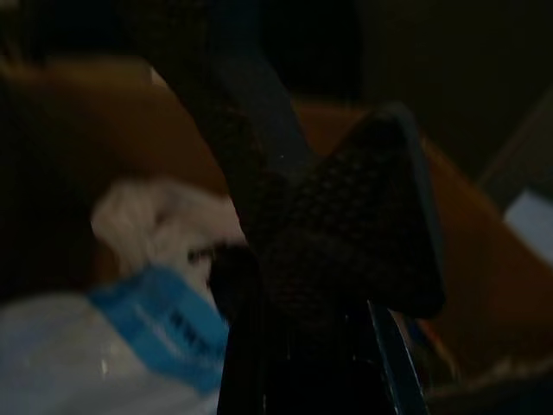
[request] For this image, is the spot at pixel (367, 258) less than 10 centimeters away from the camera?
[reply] yes
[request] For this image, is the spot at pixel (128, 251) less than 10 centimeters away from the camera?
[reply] no
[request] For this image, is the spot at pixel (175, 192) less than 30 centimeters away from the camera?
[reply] no
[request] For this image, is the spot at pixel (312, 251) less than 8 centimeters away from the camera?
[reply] yes
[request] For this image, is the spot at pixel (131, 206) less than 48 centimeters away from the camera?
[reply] yes
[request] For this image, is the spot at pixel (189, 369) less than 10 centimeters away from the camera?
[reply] no
